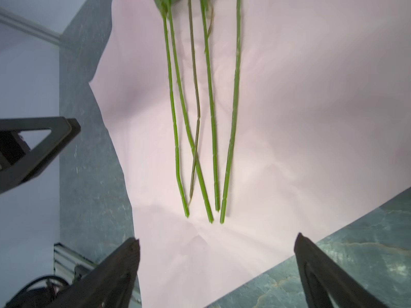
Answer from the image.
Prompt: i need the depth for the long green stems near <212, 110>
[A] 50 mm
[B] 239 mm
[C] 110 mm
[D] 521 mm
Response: B

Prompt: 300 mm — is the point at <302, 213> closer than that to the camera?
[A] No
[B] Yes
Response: B

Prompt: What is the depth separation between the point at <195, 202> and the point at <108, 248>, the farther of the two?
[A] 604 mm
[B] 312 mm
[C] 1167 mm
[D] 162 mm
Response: D

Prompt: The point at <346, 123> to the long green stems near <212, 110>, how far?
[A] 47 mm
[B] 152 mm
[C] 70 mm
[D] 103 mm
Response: B

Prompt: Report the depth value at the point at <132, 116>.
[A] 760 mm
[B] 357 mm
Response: B

